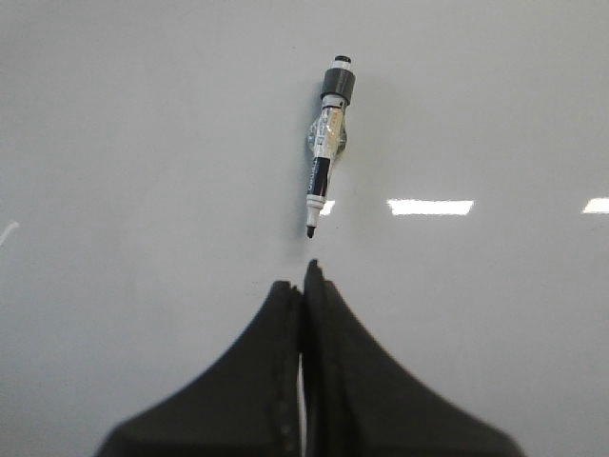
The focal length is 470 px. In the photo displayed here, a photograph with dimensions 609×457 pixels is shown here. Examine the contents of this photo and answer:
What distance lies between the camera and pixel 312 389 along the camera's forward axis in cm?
9.8

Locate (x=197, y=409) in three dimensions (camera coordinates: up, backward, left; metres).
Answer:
(-0.027, -0.064, 0.015)

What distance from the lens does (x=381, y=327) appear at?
1.149 feet

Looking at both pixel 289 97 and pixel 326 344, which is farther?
pixel 289 97

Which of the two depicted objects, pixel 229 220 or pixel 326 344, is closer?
pixel 326 344

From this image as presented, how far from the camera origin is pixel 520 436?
348 millimetres

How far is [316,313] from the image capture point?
0.106m

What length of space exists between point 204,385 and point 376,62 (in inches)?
13.43

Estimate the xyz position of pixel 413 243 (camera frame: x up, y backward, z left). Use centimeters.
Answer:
(-2.7, -35.7, -8.3)

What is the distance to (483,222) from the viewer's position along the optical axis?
36.1cm

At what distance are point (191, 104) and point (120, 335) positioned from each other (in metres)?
0.182

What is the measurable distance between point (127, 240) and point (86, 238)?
30mm

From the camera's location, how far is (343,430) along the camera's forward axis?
0.068m

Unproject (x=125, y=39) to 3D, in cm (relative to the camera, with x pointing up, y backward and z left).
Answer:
(13.2, -37.0, 14.2)

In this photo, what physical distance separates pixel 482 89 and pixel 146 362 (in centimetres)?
33.2

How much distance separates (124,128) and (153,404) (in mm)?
207

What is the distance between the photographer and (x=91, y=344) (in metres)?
0.343

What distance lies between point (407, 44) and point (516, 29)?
89mm

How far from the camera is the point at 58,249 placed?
348 mm

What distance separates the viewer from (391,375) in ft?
0.257

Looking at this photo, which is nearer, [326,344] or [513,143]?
[326,344]
